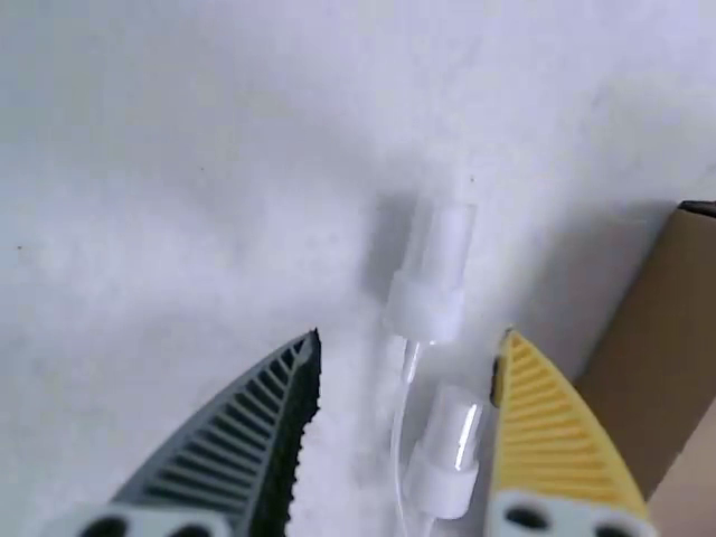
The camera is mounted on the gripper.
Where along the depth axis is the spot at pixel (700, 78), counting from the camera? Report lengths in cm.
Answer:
approx. 13.9 cm
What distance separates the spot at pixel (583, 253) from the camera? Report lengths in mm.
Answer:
approx. 157 mm
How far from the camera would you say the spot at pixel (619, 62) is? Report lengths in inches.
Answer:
approx. 5.4 in
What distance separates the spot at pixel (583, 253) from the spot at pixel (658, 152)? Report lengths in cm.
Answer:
approx. 3.5 cm
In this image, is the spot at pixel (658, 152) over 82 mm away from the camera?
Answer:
yes
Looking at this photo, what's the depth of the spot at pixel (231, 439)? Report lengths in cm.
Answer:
approx. 9.6 cm
